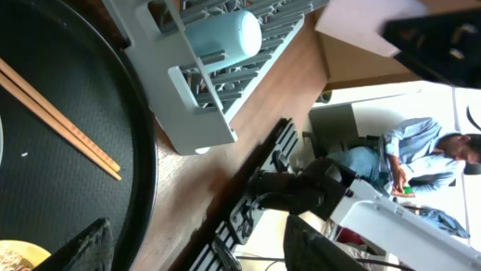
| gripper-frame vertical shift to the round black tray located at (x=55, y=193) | Down 5 in. |
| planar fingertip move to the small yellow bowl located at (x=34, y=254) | Left 6 in, down 6 in. |
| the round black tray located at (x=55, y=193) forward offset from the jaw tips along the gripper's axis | 7 in. |
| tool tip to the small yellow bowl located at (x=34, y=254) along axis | 4 in. |
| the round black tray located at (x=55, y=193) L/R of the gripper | Left. |
